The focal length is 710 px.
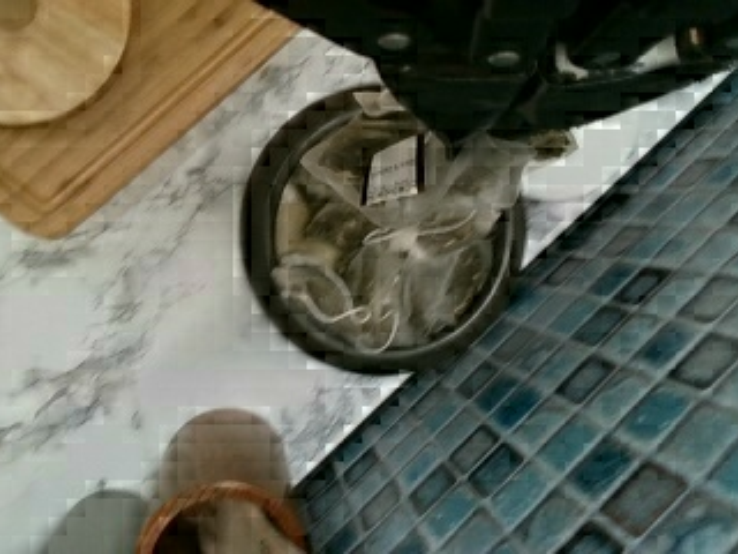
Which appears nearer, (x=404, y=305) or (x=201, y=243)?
(x=404, y=305)

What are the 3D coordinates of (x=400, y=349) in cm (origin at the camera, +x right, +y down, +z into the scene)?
(1.7, 3.9, 38.5)

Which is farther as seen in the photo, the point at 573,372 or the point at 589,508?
the point at 573,372

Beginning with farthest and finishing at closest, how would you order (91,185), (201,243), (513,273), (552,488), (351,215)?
(201,243)
(91,185)
(513,273)
(351,215)
(552,488)

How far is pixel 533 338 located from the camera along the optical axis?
0.47 meters

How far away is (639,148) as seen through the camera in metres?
0.54

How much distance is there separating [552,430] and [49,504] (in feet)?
1.16

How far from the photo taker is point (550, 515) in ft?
1.06

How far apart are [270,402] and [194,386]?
2.21 inches

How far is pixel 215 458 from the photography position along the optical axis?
1.378ft

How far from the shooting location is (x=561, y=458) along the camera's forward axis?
0.35m

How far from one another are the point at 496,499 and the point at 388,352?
0.09 metres

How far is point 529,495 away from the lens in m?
0.34

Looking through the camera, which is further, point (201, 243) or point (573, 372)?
point (201, 243)

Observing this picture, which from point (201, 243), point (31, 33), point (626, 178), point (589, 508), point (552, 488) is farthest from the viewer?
point (626, 178)

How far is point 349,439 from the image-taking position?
1.769 ft

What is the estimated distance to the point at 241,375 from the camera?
1.691ft

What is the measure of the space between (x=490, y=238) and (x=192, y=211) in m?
0.22

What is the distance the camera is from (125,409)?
1.652ft

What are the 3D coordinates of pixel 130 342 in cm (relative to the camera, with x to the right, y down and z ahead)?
(-16.9, 4.7, 50.0)

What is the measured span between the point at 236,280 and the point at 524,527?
271 mm

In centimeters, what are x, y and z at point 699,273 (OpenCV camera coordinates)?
(17.8, -0.2, 39.1)

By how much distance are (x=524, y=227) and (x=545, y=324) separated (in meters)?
0.10
